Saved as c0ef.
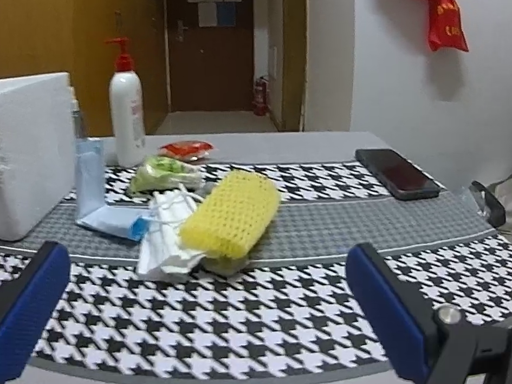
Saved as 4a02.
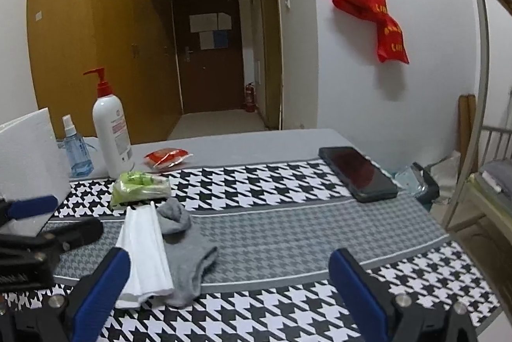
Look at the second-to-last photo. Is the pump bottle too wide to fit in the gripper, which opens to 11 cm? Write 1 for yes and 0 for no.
0

